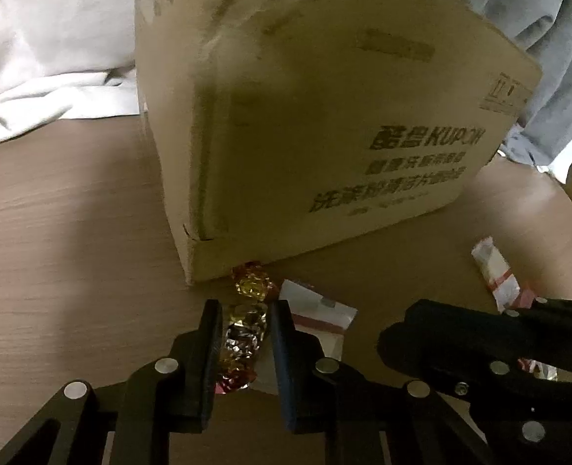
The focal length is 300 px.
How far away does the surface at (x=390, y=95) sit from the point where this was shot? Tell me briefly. That's 8.7 cm.
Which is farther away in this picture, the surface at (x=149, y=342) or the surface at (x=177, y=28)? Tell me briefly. the surface at (x=149, y=342)
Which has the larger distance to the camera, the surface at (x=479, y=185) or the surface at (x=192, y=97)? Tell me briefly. Probably the surface at (x=479, y=185).
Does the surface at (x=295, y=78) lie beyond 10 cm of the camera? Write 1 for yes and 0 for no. 0
